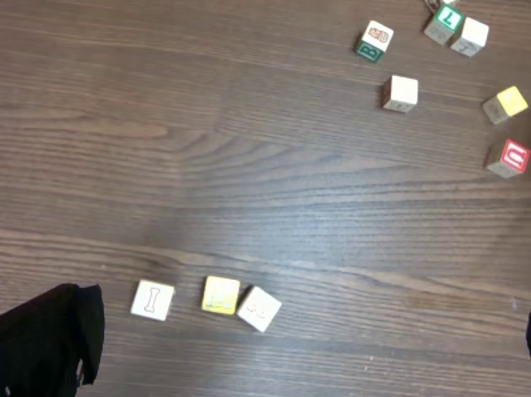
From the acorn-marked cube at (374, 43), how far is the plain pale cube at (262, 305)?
11.9 in

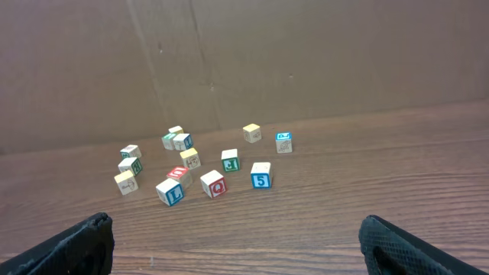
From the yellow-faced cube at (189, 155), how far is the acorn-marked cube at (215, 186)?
4.6 in

